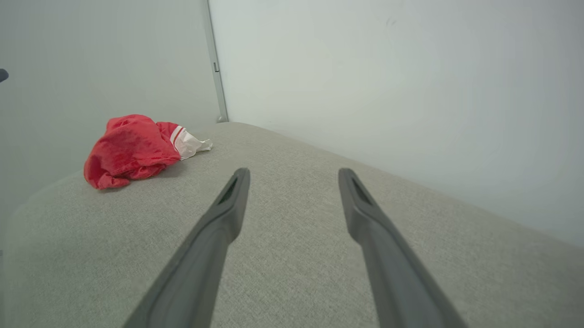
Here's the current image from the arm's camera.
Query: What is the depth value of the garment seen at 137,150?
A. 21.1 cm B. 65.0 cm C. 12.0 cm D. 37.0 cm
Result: D
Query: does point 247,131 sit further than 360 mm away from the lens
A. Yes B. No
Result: A
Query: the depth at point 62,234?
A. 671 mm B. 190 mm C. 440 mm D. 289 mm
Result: D
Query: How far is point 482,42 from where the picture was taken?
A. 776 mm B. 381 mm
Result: B
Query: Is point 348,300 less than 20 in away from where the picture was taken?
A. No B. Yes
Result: B
